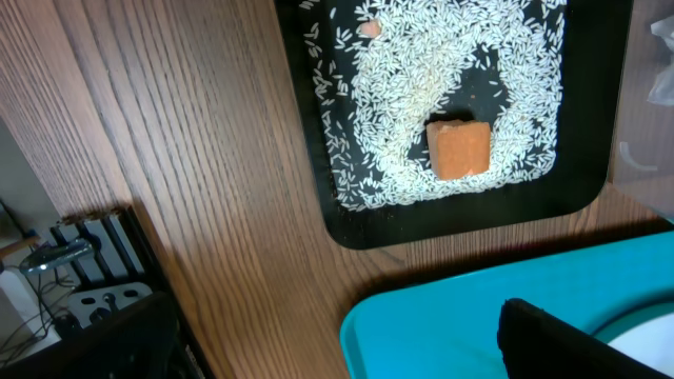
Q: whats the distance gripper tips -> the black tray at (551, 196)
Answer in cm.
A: around 23.7 cm
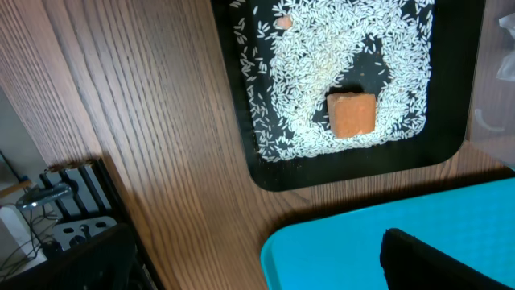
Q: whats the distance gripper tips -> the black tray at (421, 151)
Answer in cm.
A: around 23.7 cm
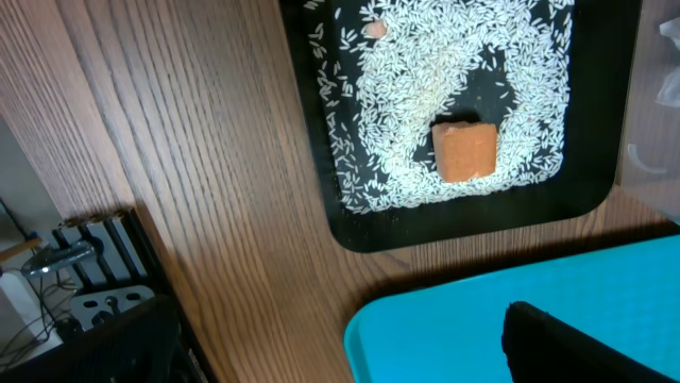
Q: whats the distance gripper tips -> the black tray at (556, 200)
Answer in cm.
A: around 23.6 cm
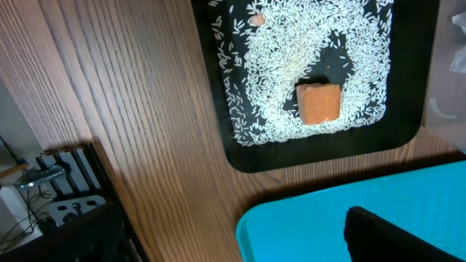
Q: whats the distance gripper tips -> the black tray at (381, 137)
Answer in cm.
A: around 23.6 cm
